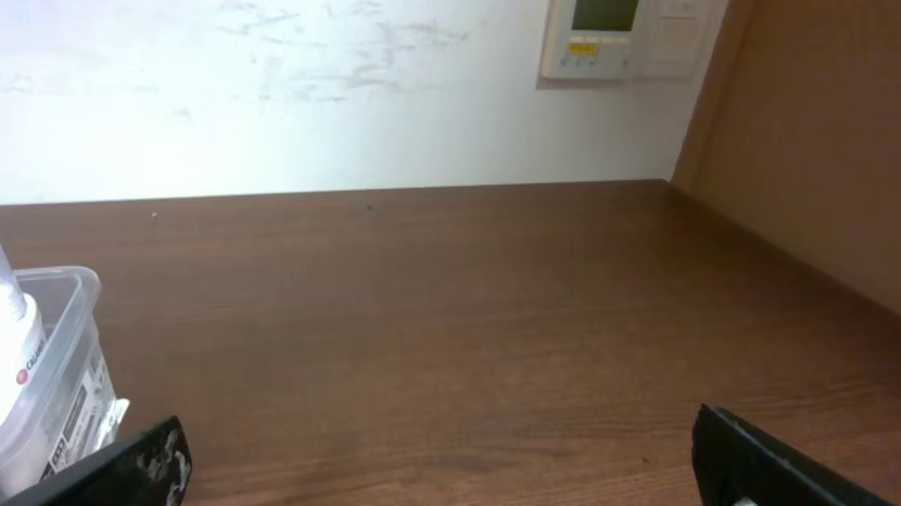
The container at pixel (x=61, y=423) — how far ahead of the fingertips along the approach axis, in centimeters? The container at pixel (x=61, y=423): 9.3 centimeters.
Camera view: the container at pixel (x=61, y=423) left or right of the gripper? Left!
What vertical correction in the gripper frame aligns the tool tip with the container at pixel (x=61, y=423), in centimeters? It's 8.3 centimeters down.
